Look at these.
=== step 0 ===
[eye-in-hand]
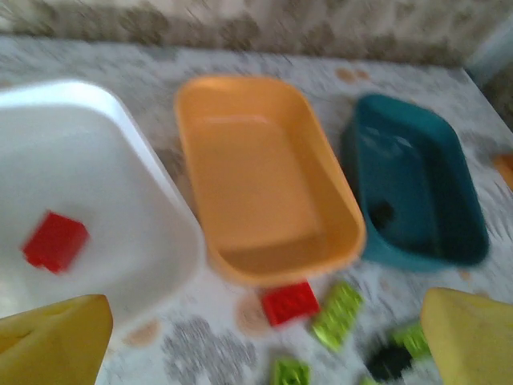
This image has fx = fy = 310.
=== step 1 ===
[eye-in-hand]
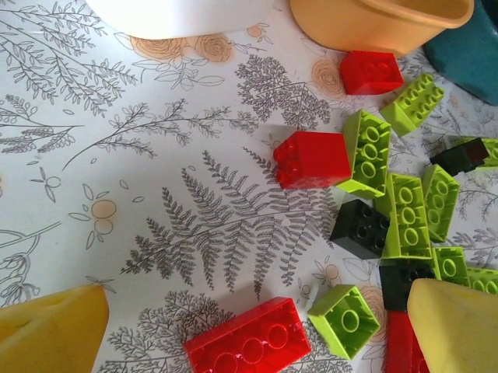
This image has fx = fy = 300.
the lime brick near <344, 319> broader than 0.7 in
Yes

